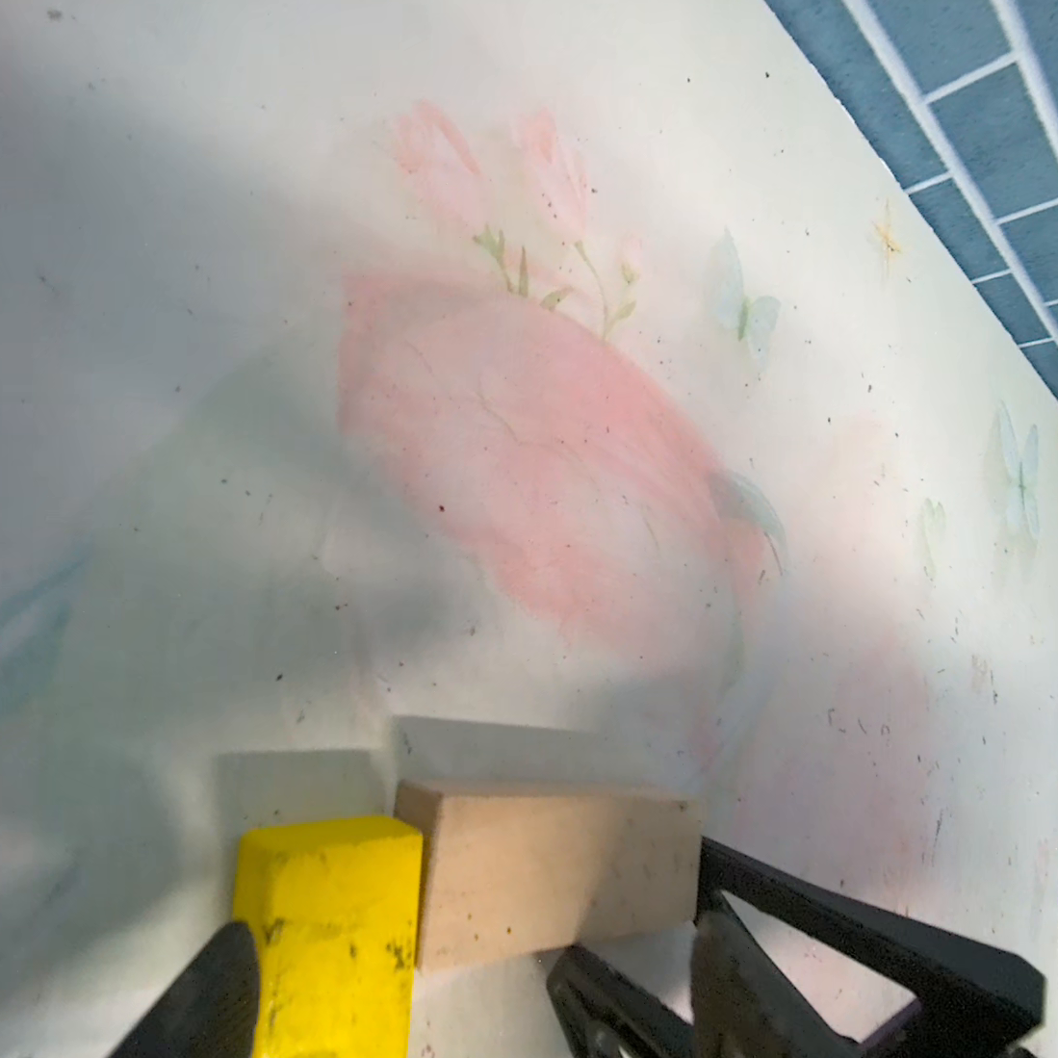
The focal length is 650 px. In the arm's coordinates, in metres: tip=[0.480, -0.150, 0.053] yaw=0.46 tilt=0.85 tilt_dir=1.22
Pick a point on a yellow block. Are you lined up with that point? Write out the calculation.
Yellow block: at (332, 941)
Spot straight below the gripper: (383, 875)
Gap right in the picture ~ -0.009 m
Gap up in the picture ~ -0.008 m
Picture right, in the arm's axes = (cos(yaw), sin(yaw)) = (cos(0.46), sin(0.46)) = (0.896, 0.444)
Picture up, in the arm's axes = (-sin(yaw), cos(yaw)) = (-0.444, 0.896)
Move = gap right * picture right + gap up * picture up = -0.009 * (0.896, 0.444) + (-0.008) * (-0.444, 0.896) = (-0.005, -0.011) m
Goal = tip + move = (0.480, -0.150) + (-0.005, -0.011) = (0.475, -0.161) m
Length of the move = sqrt((-0.005)**2 + (-0.011)**2) = 0.012 m
Lined up (within 0.02 m)? 0.012 < 0.02, so yes
